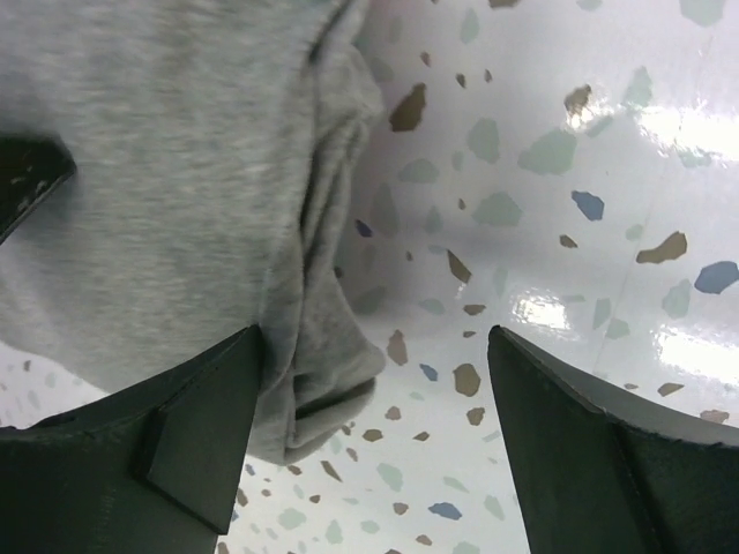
**Question:** Approach-axis distance from fingertips to the grey cloth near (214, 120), please. Reply in plain English.
**Answer:** Approximately 31 mm.

**Question:** Would you say the grey cloth is left or right of the gripper? Reply in plain English.
**Answer:** Left!

